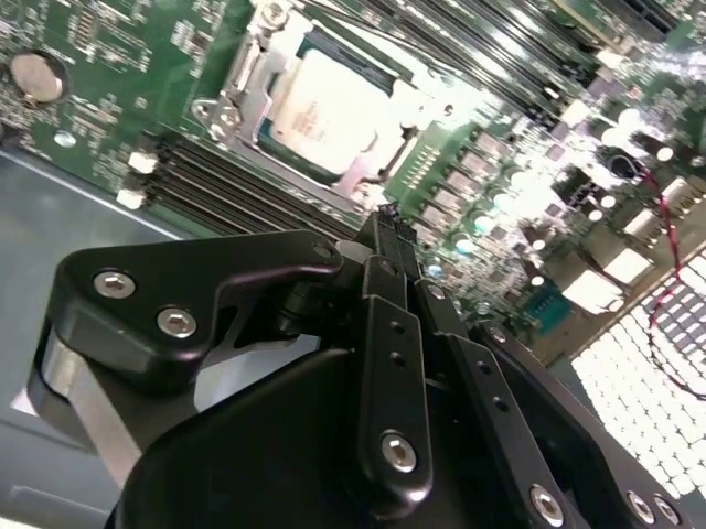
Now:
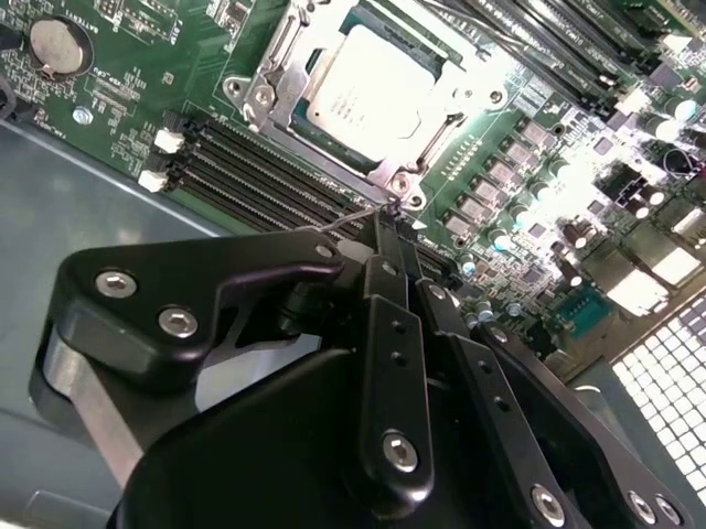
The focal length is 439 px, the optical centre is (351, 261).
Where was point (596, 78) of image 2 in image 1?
[541, 90]
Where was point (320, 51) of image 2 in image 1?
[279, 74]
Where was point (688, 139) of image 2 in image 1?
[637, 144]
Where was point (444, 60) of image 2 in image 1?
[394, 78]
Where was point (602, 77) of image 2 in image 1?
[547, 89]
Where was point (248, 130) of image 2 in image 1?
[219, 148]
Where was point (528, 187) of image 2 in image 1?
[487, 193]
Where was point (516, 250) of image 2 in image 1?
[480, 253]
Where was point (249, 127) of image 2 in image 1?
[219, 145]
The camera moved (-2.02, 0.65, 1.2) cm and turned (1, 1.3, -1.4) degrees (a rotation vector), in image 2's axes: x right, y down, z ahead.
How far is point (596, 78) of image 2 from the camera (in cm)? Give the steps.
Same point in image 1: (541, 90)
Lens distortion: small
With the camera's turn undone = (541, 90) rotated by (-1, -1.3, 1.4) degrees = (532, 105)
Disparity in x = 532 - 596 = -64 px
Pixels from centre = 532 - 351 = 181 px
Depth = (focal length * move right - pixels from centre * move ahead) / disparity = (439 * (-2.02) - 181 * 1.2) / (-64) = (-886.78 - 217.2) / (-64) = -1103.98 / (-64) = 17.2 cm
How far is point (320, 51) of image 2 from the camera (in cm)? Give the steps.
Same point in image 1: (279, 74)
Lens distortion: small
With the camera's turn undone = (279, 74) rotated by (-1, -1.3, 1.4) degrees = (274, 80)
Disparity in x = 274 - 320 = -46 px
Pixels from centre = 274 - 351 = -77 px
Depth = (focal length * move right - pixels from centre * move ahead) / disparity = (439 * (-2.02) - (-77) * 1.2) / (-46) = (-886.78 - (-92.4)) / (-46) = -794.38 / (-46) = 17.3 cm
